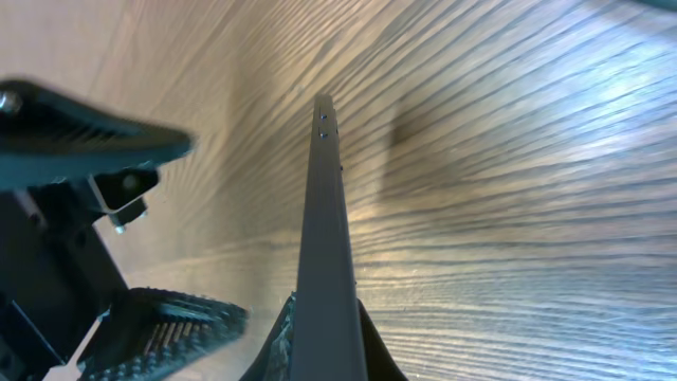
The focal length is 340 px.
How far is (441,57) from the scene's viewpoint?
0.621ft

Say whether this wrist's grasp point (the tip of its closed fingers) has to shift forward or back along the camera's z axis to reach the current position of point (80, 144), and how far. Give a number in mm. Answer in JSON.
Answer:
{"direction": "forward", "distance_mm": 25}

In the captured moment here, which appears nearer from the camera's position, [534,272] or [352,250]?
[534,272]

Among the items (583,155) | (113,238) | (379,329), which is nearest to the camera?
(583,155)

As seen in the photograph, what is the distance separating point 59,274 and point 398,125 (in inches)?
7.79

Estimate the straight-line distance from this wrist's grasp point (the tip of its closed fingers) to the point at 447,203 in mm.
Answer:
125

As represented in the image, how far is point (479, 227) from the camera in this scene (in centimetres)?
18.7

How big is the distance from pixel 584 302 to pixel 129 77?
1.973 ft

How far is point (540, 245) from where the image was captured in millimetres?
168

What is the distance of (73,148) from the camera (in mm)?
116

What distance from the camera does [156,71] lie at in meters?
0.451

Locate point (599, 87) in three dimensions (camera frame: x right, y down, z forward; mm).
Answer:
(112, -43, 145)

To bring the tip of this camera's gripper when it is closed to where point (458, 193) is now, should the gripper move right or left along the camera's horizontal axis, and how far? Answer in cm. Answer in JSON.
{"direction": "right", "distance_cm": 6.9}

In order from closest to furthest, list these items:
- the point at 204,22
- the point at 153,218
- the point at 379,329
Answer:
the point at 379,329, the point at 204,22, the point at 153,218

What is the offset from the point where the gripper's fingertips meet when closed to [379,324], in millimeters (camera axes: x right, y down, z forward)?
(31, 62, 150)

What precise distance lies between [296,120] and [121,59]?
430 millimetres

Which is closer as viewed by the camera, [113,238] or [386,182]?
[386,182]

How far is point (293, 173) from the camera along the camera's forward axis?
286mm

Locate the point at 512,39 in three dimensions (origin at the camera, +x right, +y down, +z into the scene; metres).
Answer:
(0.085, -0.072, 0.164)

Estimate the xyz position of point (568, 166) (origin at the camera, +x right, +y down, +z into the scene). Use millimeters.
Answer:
(107, -10, 156)

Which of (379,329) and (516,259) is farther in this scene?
(379,329)

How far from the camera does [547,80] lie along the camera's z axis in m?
0.157

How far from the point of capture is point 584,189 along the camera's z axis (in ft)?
0.501

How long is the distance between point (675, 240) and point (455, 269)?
9.5 cm

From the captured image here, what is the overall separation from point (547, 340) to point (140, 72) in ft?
1.824

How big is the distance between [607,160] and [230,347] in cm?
40.9

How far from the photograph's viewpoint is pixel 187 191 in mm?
429
